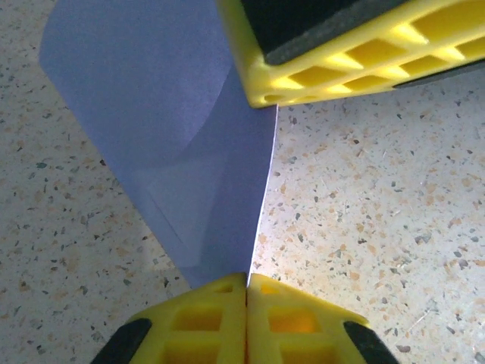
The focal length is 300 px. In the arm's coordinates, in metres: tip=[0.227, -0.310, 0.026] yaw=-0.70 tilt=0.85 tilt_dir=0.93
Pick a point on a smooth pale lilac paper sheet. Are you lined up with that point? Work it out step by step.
Smooth pale lilac paper sheet: at (144, 72)
Where the gripper would land if lowered vertically: (249, 290)
Error right in the image ≈ -0.043 m
Error up in the image ≈ 0.087 m
Image right, in the arm's axes = (cos(yaw), sin(yaw)) = (cos(-0.70), sin(-0.70)) = (0.765, -0.644)
Image up, in the arm's axes = (-sin(yaw), cos(yaw)) = (0.644, 0.765)
Move = error right × image right + error up × image up = -0.043 × (0.765, -0.644) + 0.087 × (0.644, 0.765) = (0.023, 0.094) m
Goal = tip + move = (0.227, -0.310) + (0.023, 0.094) = (0.250, -0.216) m
Length of the move = √(0.023² + 0.094²) = 0.097 m
Lined up (within 0.02 m)? 0.097 ≥ 0.02, so no
